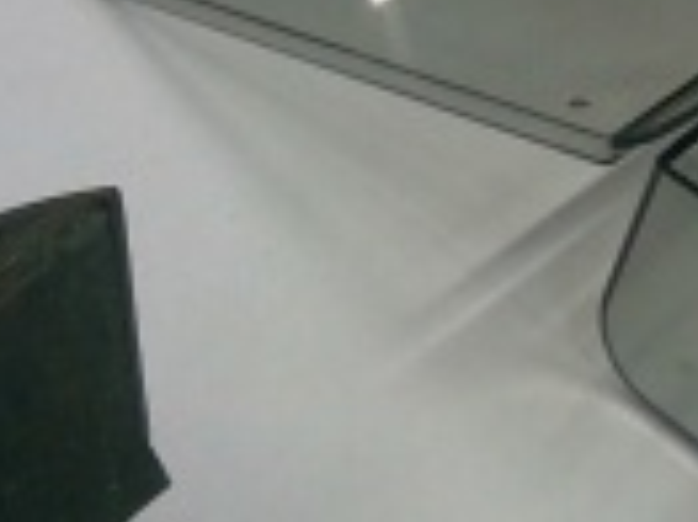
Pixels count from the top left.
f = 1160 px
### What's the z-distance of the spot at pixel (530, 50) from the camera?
25.3 cm

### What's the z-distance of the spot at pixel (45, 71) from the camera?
22.4 cm

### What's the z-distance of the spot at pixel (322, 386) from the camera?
18.4 cm

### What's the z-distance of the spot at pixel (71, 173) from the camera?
20.8 cm

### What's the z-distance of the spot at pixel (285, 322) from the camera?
19.2 cm

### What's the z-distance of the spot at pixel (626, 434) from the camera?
18.5 cm

